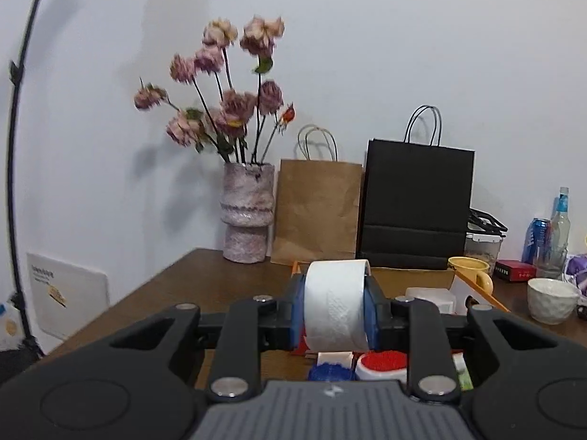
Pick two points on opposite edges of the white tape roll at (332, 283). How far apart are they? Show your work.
Physical size ≈ 3.7 cm
Edges: (336, 260), (336, 351)
Size in the image = 351 − 260 = 91 px
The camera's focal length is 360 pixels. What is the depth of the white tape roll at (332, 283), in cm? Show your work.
Distance from the camera = focal length × physical size / size in the image = 360 × 3.7 / 91 = 14.6 cm
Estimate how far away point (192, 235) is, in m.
0.940
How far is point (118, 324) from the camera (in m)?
0.437
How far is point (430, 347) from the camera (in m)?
0.075
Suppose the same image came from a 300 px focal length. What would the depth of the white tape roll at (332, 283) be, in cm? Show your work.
Distance from the camera = focal length × physical size / size in the image = 300 × 3.7 / 91 = 12.2 cm
